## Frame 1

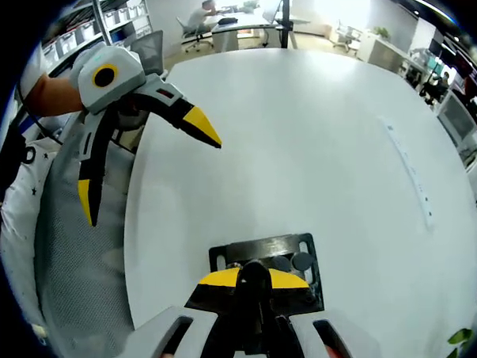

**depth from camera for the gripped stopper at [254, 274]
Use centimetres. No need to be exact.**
11 cm, roughly.

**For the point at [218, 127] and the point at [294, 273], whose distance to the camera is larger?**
The more distant is the point at [218, 127].

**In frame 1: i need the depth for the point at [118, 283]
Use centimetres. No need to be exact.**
Around 20 cm.

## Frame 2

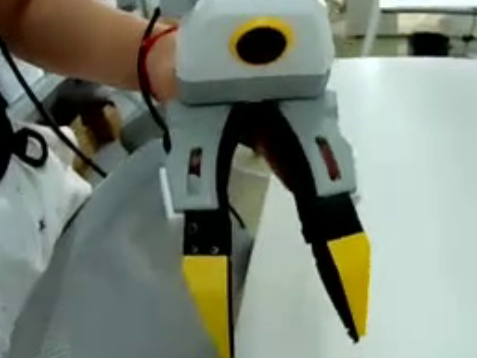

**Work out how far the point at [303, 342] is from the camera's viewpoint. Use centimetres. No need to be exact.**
The point at [303, 342] sits about 33 cm away.

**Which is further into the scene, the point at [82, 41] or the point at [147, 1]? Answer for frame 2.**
The point at [147, 1] is deeper.

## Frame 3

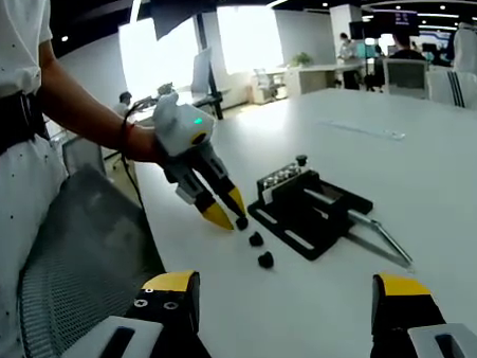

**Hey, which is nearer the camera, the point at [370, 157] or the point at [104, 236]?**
the point at [104, 236]

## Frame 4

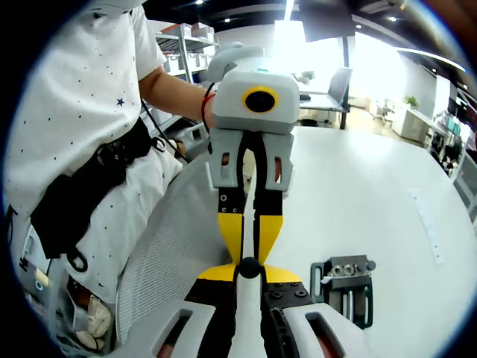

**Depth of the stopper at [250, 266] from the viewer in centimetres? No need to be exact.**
11 cm or so.

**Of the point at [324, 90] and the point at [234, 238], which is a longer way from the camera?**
The farther one is the point at [324, 90].

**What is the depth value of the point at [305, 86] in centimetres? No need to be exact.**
Depth: 209 cm.

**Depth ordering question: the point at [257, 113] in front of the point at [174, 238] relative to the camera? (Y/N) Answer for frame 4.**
Y

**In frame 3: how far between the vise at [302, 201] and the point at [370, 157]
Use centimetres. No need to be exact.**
Roughly 23 cm.

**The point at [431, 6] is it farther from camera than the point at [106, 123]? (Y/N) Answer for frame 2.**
N

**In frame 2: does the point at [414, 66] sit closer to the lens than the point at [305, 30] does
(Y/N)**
N

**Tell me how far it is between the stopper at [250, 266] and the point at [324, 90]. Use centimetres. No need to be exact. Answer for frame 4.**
I get 275 cm.

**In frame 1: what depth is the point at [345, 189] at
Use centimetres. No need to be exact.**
I'd estimate 23 cm.

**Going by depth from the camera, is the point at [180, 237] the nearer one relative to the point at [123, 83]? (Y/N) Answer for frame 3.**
Y

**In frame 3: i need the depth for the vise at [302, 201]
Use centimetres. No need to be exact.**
About 32 cm.

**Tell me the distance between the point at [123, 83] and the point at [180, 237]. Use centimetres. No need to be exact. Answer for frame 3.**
It comes to 446 cm.

